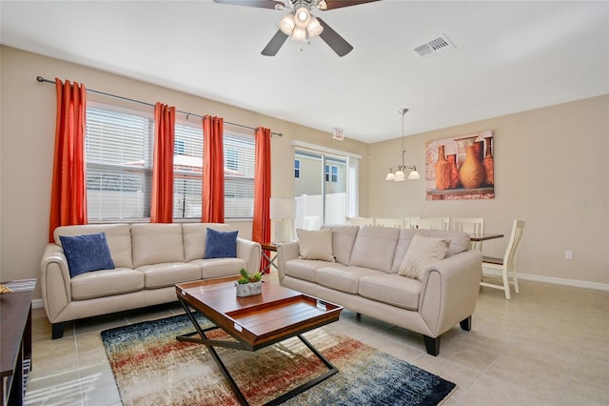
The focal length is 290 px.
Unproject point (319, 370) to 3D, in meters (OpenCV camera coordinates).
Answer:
(0.10, 1.12, 1.97)

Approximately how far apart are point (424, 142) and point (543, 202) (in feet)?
7.48

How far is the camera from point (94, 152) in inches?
140

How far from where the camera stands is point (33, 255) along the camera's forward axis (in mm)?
3150

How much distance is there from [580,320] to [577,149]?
2.71 meters

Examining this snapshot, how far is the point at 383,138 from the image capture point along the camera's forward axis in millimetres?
6688

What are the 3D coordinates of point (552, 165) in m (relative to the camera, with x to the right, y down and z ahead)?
(3.83, -0.58, 4.52)

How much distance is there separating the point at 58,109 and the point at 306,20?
2.98 m

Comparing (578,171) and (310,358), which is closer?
(310,358)

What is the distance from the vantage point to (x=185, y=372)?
1939 millimetres

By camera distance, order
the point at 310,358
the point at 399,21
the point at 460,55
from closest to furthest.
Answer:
the point at 310,358 → the point at 399,21 → the point at 460,55

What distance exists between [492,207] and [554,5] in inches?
135

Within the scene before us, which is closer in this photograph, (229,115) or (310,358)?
(310,358)

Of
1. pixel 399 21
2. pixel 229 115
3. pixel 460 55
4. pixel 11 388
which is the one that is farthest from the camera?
pixel 229 115

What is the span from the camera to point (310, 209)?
6.07 m

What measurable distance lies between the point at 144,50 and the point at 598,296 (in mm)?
6168

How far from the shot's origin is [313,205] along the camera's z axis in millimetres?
6125

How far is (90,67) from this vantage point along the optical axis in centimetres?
347

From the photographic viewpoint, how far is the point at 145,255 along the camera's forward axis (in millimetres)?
3307

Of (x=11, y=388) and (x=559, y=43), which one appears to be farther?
(x=559, y=43)

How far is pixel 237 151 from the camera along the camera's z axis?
16.0ft

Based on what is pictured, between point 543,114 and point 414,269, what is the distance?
3.91 m

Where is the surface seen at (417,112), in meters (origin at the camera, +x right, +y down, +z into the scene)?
(1.88, -1.50, 4.89)
